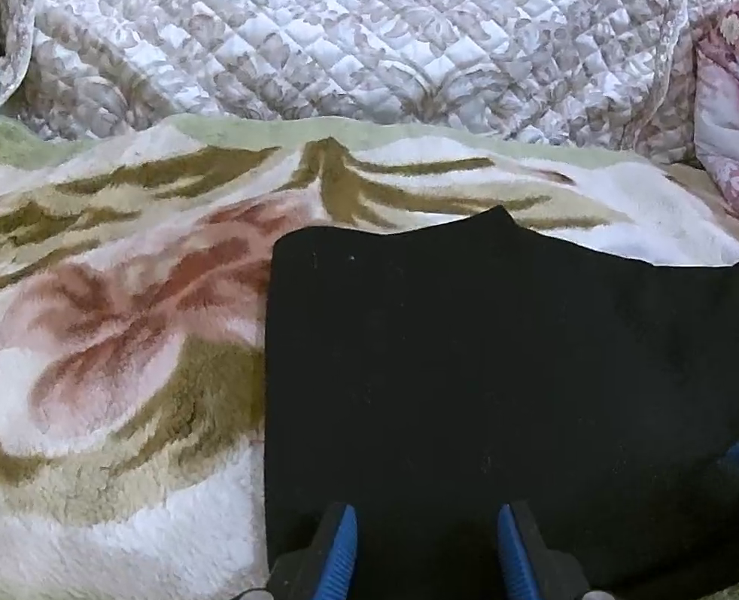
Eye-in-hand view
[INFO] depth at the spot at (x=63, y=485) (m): 0.132
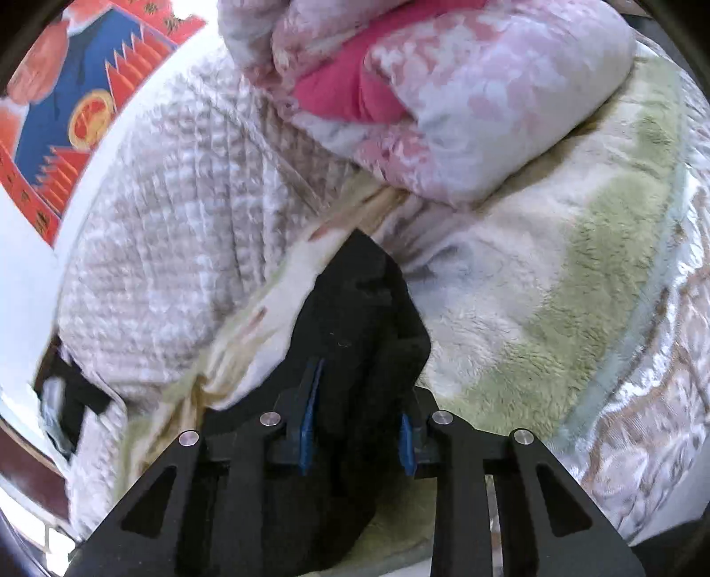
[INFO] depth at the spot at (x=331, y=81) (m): 0.246
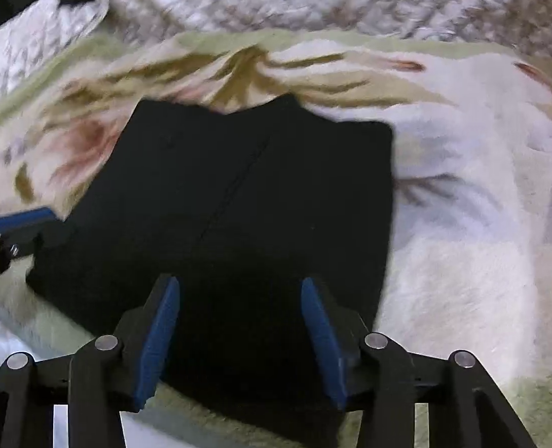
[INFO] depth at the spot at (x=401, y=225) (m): 0.175
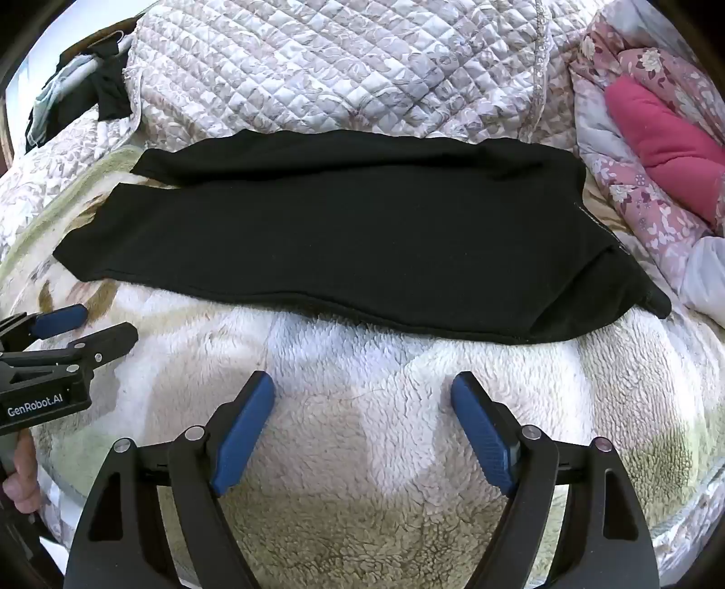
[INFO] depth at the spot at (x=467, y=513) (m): 0.076
